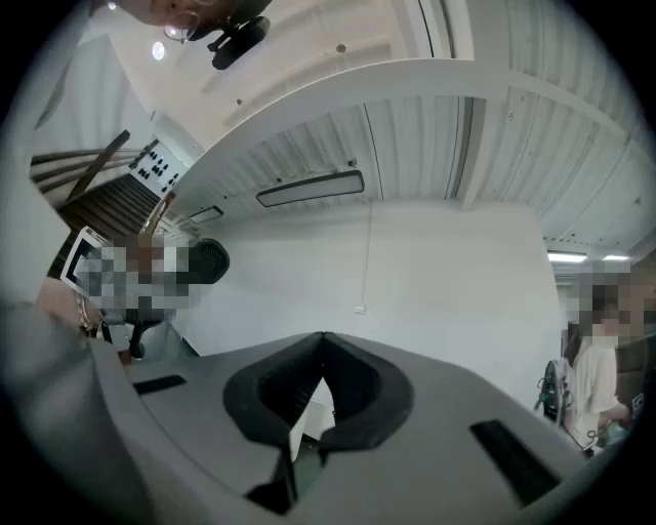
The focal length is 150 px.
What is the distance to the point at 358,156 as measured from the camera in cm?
126.0

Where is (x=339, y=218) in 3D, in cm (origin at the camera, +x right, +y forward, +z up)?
(12.7, 177.1, 45.0)

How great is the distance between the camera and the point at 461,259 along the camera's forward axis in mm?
1110

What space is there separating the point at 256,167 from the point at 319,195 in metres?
0.88

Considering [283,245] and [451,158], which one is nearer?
[451,158]

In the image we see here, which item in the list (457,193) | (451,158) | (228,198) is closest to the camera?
(451,158)

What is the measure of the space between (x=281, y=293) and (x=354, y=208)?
128.0cm

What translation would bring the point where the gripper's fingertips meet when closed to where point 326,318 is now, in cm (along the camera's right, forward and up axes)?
(-1.5, 125.7, -50.6)

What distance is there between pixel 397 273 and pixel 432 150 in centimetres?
111.8

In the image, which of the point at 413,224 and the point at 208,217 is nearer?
the point at 413,224

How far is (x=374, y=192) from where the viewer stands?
5.228ft

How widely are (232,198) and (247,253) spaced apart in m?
0.91

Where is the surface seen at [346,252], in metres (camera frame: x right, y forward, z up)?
(0.183, 1.561, 0.048)

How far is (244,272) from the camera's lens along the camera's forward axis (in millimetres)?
2028

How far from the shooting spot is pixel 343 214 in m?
1.77

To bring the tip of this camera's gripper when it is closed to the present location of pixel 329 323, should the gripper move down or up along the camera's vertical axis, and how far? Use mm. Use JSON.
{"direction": "down", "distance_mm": 544}

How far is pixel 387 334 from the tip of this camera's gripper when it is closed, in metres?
1.26

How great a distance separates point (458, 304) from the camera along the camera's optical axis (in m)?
1.00

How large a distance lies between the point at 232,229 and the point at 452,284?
3.35 m

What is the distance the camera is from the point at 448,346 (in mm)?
914

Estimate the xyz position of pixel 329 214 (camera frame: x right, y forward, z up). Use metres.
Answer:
(0.008, 1.858, 0.523)

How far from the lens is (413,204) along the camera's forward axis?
149.3 cm

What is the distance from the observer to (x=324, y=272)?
1564 millimetres

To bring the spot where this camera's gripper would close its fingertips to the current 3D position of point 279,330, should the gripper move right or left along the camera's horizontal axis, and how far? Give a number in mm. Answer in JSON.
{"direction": "left", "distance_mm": 508}

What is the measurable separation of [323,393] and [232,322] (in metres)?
1.45

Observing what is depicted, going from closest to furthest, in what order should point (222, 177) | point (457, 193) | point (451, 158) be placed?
point (451, 158) < point (457, 193) < point (222, 177)

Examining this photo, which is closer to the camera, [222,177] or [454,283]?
[454,283]
